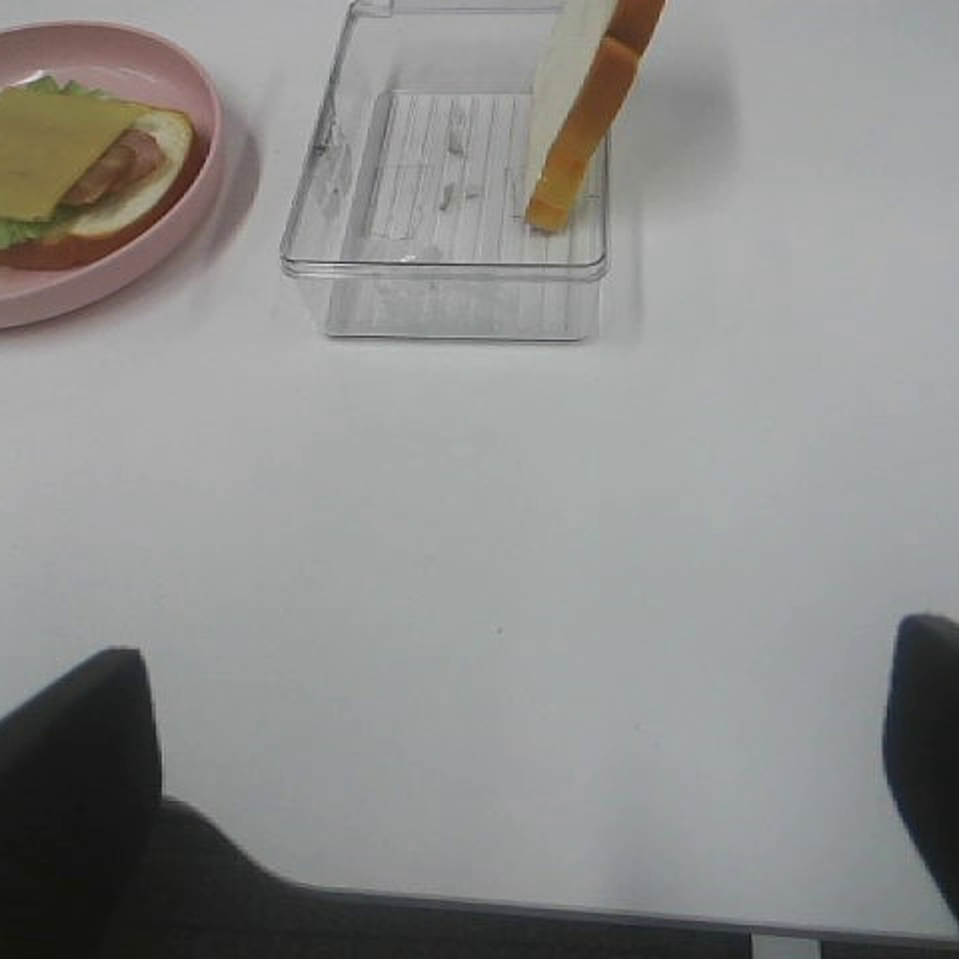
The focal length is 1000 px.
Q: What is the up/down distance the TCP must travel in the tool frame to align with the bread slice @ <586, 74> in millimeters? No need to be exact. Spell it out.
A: Sixty-seven millimetres up.
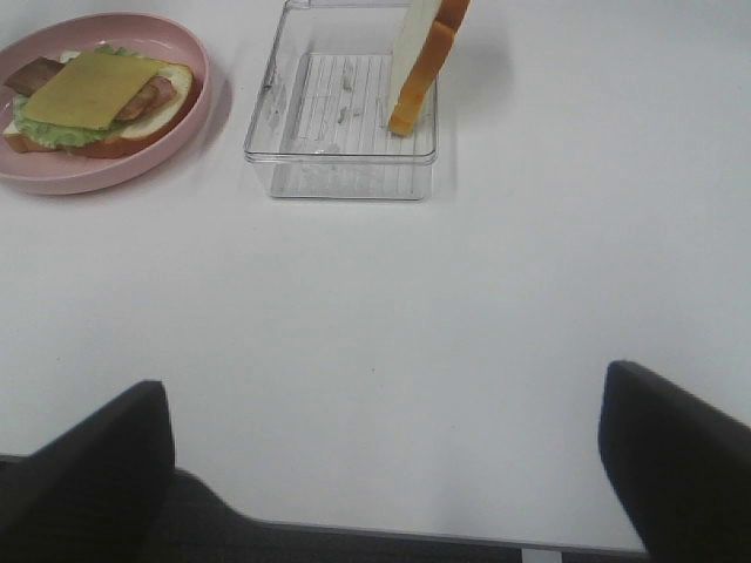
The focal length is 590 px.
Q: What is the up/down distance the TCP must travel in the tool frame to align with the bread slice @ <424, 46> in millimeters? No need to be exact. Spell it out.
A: Sixty-six millimetres up.
